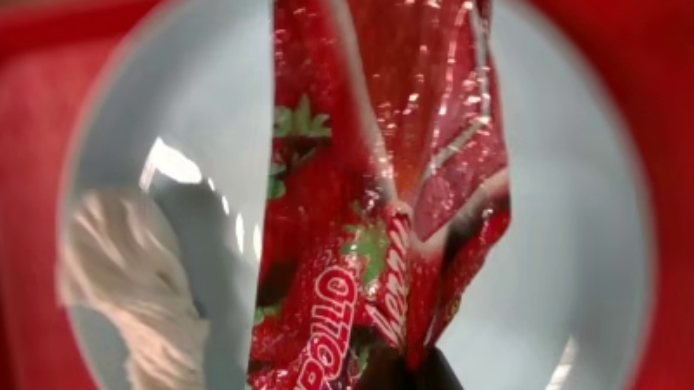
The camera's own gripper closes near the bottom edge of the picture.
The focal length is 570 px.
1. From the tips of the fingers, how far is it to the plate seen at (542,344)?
4 inches
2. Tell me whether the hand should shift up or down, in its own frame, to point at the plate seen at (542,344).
down
